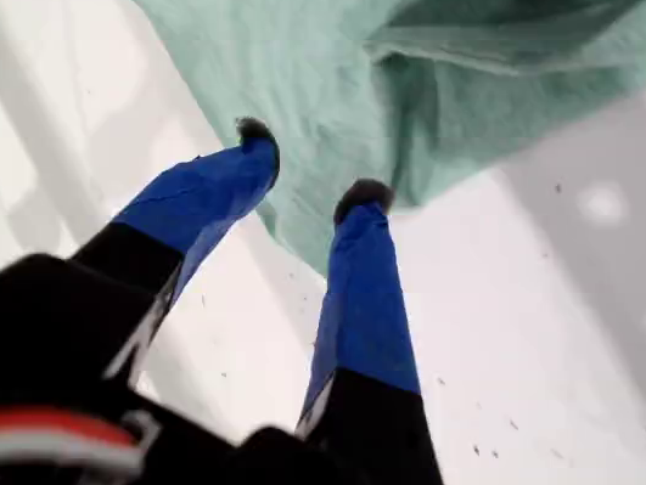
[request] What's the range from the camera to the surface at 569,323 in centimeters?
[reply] Along the camera's viewing axis, the surface at 569,323 is 24.0 cm out.
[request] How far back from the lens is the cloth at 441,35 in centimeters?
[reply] Seen from the camera, the cloth at 441,35 lies at a depth of 21.2 cm.
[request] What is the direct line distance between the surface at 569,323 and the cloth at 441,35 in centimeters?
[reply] The actual distance between the surface at 569,323 and the cloth at 441,35 is close to 12.4 cm.
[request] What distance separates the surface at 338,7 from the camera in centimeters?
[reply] The surface at 338,7 appears at a camera distance of 23.5 cm.
